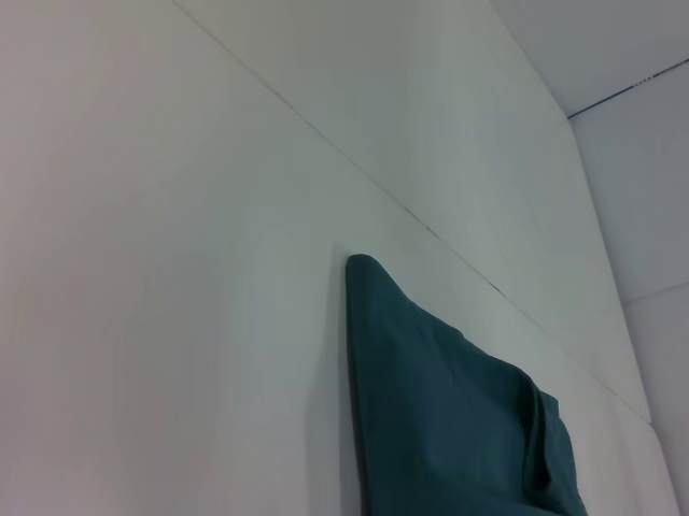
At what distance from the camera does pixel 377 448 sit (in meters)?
0.344

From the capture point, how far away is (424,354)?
415mm

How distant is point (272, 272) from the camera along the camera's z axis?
0.332 m

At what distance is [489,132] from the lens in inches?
29.47

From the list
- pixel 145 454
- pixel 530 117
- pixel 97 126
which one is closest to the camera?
pixel 145 454

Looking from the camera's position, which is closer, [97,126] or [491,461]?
[97,126]

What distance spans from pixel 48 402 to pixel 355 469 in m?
0.165

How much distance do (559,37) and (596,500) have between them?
2.436 feet

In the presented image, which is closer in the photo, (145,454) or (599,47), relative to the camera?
(145,454)

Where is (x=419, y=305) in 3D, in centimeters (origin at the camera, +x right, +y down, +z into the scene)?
(5.5, 2.9, 44.4)

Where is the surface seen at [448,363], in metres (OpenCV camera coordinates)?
(0.075, 0.069, 0.443)

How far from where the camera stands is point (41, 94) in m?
0.257

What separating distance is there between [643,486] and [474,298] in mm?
371

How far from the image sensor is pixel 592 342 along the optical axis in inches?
30.62

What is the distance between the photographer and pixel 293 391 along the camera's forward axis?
31.2cm

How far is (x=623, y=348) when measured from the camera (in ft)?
2.956

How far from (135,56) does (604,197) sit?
37.09 inches

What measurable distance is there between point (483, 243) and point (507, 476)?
0.227 meters

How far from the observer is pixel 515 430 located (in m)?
0.481

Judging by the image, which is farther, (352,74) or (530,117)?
(530,117)

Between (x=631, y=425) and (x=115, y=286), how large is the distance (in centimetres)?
71.4

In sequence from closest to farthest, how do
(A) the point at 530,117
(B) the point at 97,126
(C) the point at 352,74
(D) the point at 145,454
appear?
(D) the point at 145,454, (B) the point at 97,126, (C) the point at 352,74, (A) the point at 530,117

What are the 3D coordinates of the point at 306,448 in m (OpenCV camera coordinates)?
(-0.014, 0.086, 0.305)
